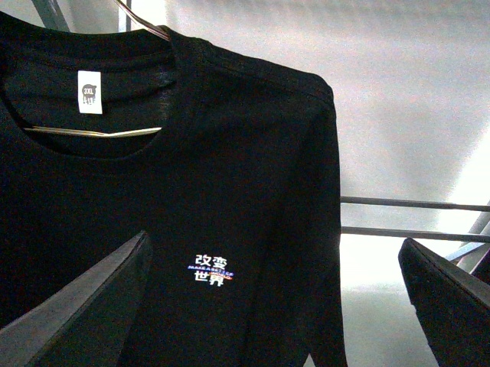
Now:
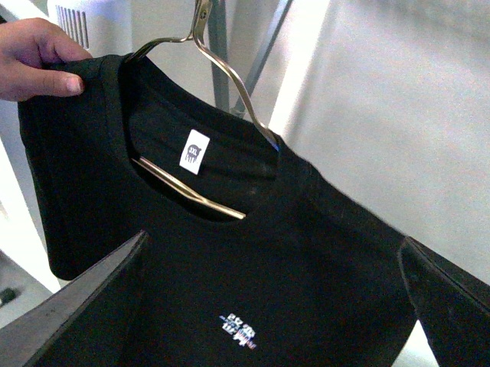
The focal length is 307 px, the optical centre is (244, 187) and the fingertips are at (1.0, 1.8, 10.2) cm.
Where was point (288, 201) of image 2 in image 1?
[191, 80]
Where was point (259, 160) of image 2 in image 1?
[154, 70]
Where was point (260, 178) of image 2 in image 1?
[163, 88]
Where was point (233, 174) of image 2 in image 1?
[137, 96]
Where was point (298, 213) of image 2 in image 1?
[206, 88]
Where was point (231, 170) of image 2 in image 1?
[133, 93]
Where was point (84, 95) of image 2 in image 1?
out of view
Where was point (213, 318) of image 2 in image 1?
[182, 273]
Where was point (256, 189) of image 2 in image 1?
[164, 101]
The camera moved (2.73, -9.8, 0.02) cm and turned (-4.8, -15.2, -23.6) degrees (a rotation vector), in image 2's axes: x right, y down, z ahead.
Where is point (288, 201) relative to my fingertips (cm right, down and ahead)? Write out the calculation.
In image 1: (191, 80)
Lens distortion: small
Without the rotation = (191, 80) rotated by (4.8, 15.2, 23.6) degrees = (325, 54)
Shift in y = 54 − 201 = -147 px
Pixels from centre = 54 − 187 = -133 px
Depth = (focal length × move down − pixels from centre × move ahead) ÷ shift = (307 × (-9.8) − (-133) × 0.02) ÷ (-147) = (-3008.6 − (-2.66)) ÷ (-147) = -3005.94 ÷ (-147) = 20.4 cm
Right of the camera = (x − centre x) × depth ÷ focal length = (288 − 244) × 20.4 ÷ 307 = 2.9 cm
Down from the camera = (y − centre y) × depth ÷ focal length = (201 − 187) × 20.4 ÷ 307 = 0.9 cm
Offset = (right, down, depth) − fingertips = (2.9, 0.9, 20.4) − (1.0, 1.8, 10.2) = (1.9, -0.9, 10.2) cm
Is that point where the fingertips would close? no
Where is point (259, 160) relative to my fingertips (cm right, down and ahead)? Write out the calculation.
In image 1: (154, 70)
Lens distortion: small
Without the rotation = (154, 70) rotated by (4.8, 15.2, 23.6) degrees = (294, 32)
Shift in y = 32 − 160 = -128 px
Pixels from centre = 32 − 187 = -155 px
Depth = (focal length × move down − pixels from centre × move ahead) ÷ shift = (307 × (-9.8) − (-155) × 0.02) ÷ (-128) = (-3008.6 − (-3.1)) ÷ (-128) = -3005.5 ÷ (-128) = 23.5 cm
Right of the camera = (x − centre x) × depth ÷ focal length = (259 − 244) × 23.5 ÷ 307 = 1.1 cm
Down from the camera = (y − centre y) × depth ÷ focal length = (160 − 187) × 23.5 ÷ 307 = -2.1 cm
Offset = (right, down, depth) − fingertips = (1.1, -2.1, 23.5) − (1.0, 1.8, 10.2) = (0.1, -3.9, 13.3) cm
Is that point where the fingertips would close? no
